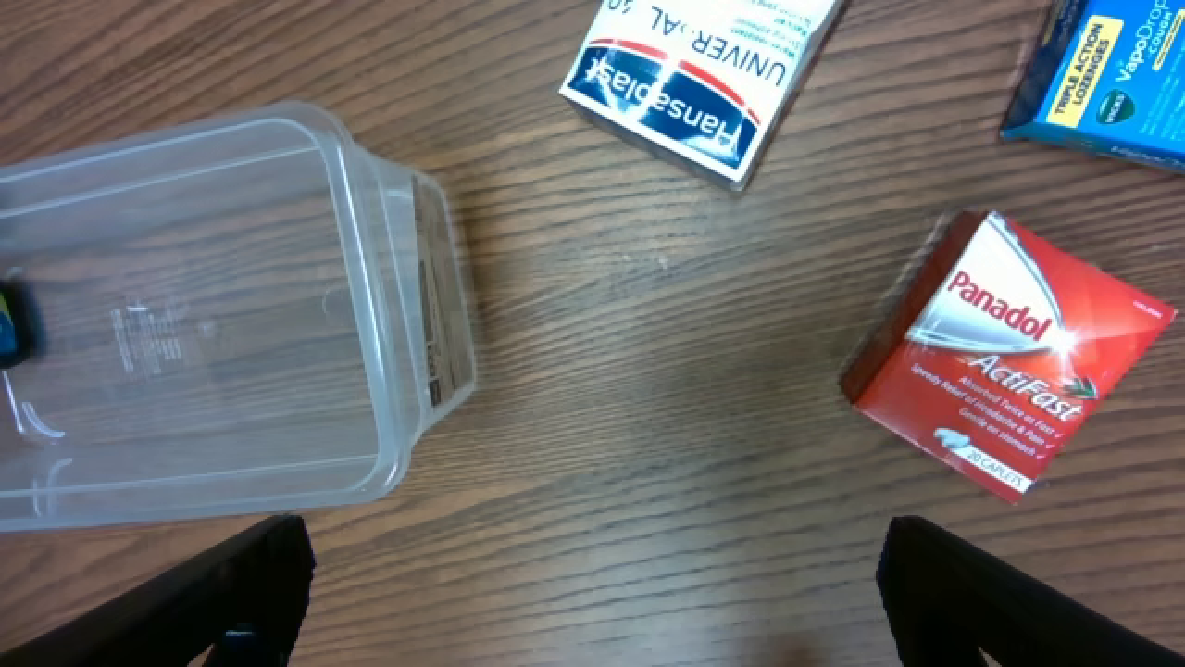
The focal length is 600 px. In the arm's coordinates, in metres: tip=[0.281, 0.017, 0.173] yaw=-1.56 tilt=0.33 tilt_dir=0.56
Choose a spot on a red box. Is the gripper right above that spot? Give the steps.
Red box: at (1010, 341)
Spot straight below the gripper: (661, 349)
Error right in the image ~ 0.128 m
Error up in the image ~ 0.013 m
Image right, in the arm's axes = (cos(yaw), sin(yaw)) = (cos(-1.56), sin(-1.56)) = (0.011, -1.000)
Image up, in the arm's axes = (-sin(yaw), cos(yaw)) = (1.000, 0.011)
Move = error right * image right + error up * image up = 0.128 * (0.011, -1.000) + 0.013 * (1.000, 0.011) = (0.014, -0.128) m
Goal = tip + move = (0.281, 0.017) + (0.014, -0.128) = (0.295, -0.111) m
Distance to move = sqrt(0.014**2 + (-0.128)**2) = 0.129 m
Lined up (within 0.02 m)? 0.129 >= 0.02, so no
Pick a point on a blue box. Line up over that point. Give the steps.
Blue box: at (1100, 95)
Spot straight below the gripper: (661, 349)
Error right in the image ~ 0.148 m
Error up in the image ~ 0.098 m
Image right, in the arm's axes = (cos(yaw), sin(yaw)) = (cos(-1.56), sin(-1.56)) = (0.011, -1.000)
Image up, in the arm's axes = (-sin(yaw), cos(yaw)) = (1.000, 0.011)
Move = error right * image right + error up * image up = 0.148 * (0.011, -1.000) + 0.098 * (1.000, 0.011) = (0.100, -0.147) m
Goal = tip + move = (0.281, 0.017) + (0.100, -0.147) = (0.381, -0.130) m
Distance to move = sqrt(0.100**2 + (-0.147)**2) = 0.178 m
Lined up before moving (within 0.02 m)? 0.178 >= 0.02, so no
